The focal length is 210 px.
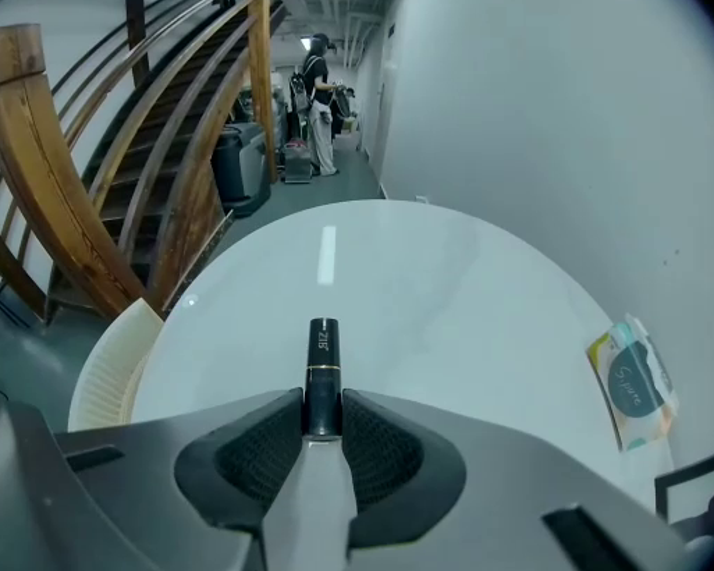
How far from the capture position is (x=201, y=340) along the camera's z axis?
5.14 inches

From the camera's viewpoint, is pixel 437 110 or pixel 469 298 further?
pixel 437 110

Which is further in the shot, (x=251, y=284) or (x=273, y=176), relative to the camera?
(x=273, y=176)

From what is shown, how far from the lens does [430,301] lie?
193 millimetres

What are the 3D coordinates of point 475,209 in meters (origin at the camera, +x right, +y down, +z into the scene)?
(0.422, -0.266, 0.692)

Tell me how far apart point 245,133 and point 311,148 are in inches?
41.96

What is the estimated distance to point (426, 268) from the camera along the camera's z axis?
0.23 metres

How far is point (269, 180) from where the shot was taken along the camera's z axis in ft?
5.69

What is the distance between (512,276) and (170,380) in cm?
36.1

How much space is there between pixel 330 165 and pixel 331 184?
1.068ft

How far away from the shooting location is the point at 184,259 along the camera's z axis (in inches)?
37.55

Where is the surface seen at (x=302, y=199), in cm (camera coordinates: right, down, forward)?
(-49.7, -81.6, 186.6)

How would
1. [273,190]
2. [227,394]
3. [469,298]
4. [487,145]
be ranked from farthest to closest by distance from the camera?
[273,190] > [487,145] > [469,298] > [227,394]

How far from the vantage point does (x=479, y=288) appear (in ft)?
0.71

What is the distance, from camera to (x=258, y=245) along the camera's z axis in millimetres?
211

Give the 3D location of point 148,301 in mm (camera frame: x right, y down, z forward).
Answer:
(-774, 57, 560)

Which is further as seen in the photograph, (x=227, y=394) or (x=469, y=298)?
(x=469, y=298)

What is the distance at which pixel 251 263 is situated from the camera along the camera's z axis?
192 millimetres

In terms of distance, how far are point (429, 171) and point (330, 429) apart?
1.23m

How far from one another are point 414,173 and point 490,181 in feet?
2.48

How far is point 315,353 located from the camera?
116 mm

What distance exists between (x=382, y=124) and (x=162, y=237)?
244.5 cm

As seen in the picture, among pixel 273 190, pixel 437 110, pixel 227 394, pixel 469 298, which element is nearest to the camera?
pixel 227 394
